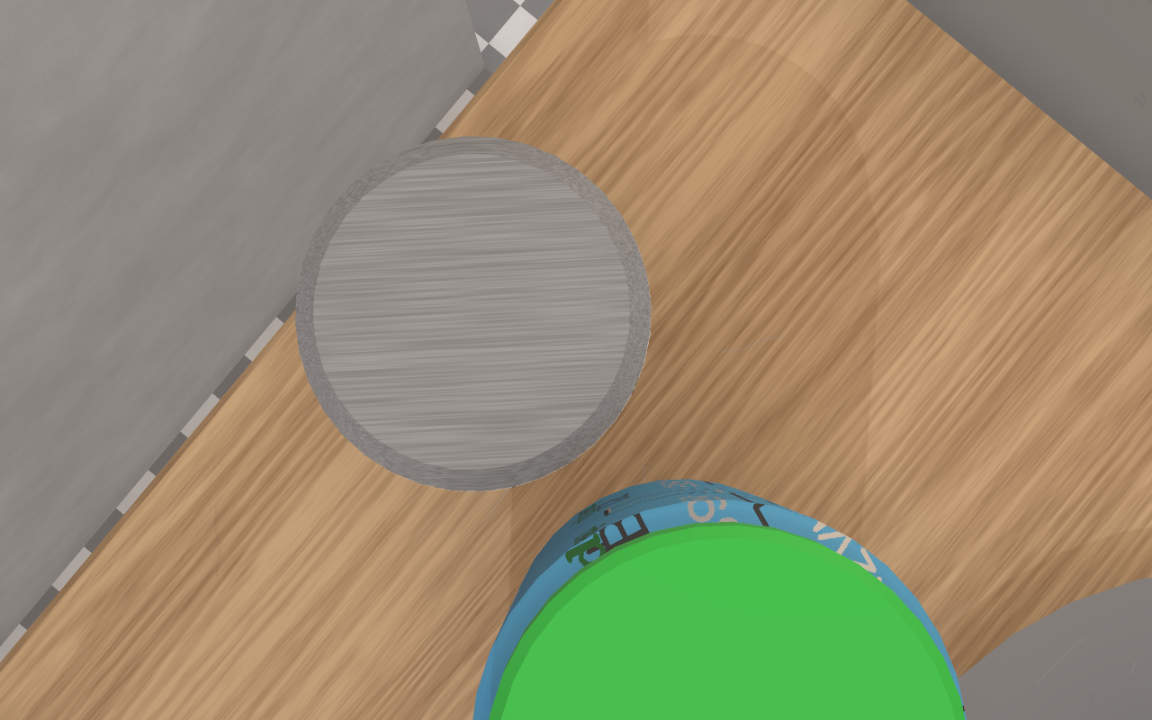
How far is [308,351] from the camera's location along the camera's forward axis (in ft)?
1.02

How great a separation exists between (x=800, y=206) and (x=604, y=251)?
13.5 cm

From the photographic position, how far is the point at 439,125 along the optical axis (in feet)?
3.99

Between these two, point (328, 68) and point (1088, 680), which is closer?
point (1088, 680)

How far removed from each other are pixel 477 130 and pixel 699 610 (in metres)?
0.19

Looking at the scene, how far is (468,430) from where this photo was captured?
1.010ft

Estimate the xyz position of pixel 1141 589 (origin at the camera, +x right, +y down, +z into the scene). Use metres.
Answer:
(0.138, 0.056, 0.412)

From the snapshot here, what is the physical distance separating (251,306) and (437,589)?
28.38 inches

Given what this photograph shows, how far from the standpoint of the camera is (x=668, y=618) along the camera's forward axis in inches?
10.87

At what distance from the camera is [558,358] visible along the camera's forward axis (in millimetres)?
308

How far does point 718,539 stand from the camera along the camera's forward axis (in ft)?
0.91

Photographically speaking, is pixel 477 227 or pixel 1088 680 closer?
pixel 477 227

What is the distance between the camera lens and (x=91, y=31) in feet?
1.96

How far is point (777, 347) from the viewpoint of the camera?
0.43m

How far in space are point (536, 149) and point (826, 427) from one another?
5.77 inches

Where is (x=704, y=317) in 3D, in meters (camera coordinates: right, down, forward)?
(0.033, -0.011, 0.430)

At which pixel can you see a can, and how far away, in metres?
(472, 313), 0.309 metres

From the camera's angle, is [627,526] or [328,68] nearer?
[627,526]
